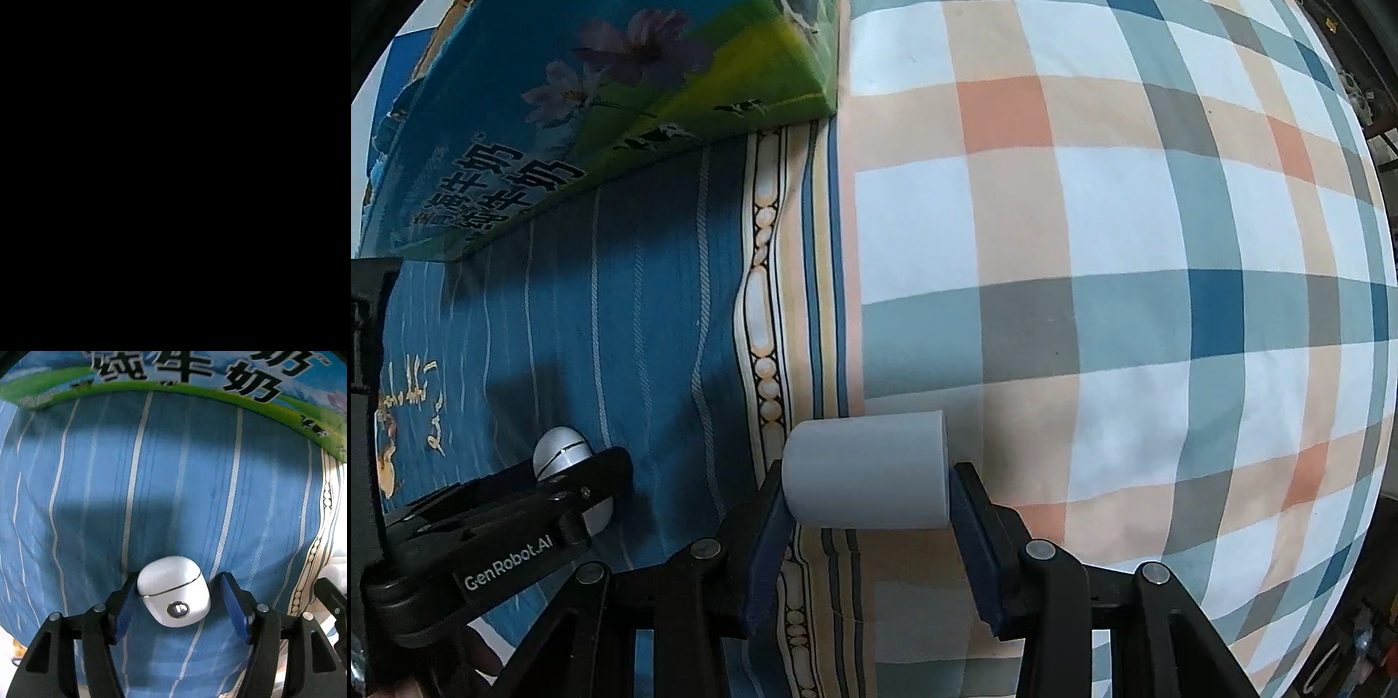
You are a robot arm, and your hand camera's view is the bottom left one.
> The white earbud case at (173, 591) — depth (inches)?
3.6 in.
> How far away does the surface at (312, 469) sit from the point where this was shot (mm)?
82 mm.
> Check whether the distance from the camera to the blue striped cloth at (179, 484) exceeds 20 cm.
No.
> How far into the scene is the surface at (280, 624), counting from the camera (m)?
0.052 m.
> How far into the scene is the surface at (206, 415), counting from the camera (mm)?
77 mm.
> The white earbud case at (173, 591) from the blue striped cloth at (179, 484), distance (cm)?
6.1 cm.
